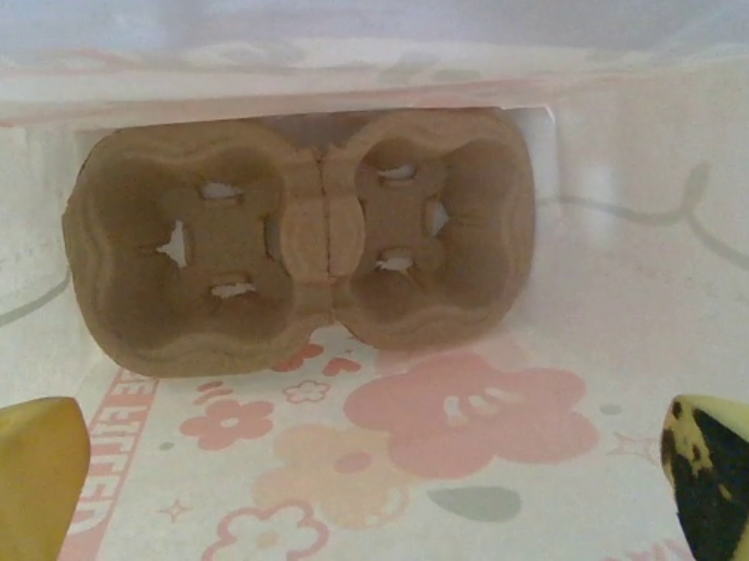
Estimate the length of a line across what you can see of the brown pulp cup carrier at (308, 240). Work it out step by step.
True size: about 21.5 cm
Edges: (70, 258), (533, 225)
Apparent size = sqrt((533 - 70)^2 + (258 - 225)^2) = 464 px
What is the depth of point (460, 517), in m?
0.159
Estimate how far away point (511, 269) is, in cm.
28.9
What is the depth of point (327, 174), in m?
0.238
